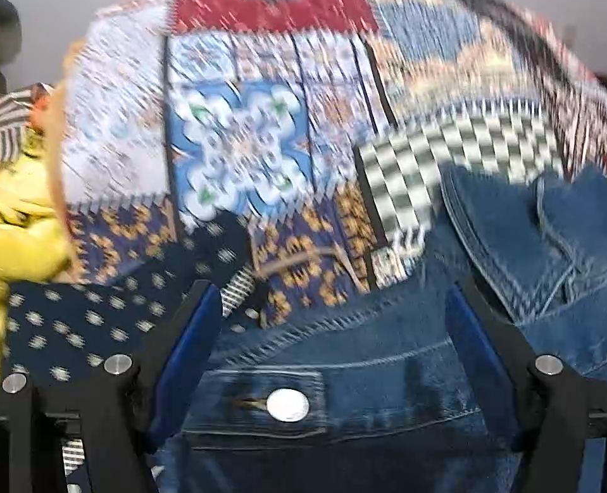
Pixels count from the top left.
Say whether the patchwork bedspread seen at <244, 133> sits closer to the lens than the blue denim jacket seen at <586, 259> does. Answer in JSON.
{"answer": false}
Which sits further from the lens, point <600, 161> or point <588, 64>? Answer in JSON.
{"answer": "point <588, 64>"}
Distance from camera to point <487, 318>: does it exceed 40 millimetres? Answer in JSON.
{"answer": true}
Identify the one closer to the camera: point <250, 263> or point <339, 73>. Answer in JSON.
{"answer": "point <250, 263>"}
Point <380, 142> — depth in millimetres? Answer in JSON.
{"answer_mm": 312}
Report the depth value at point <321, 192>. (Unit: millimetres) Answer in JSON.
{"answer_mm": 318}
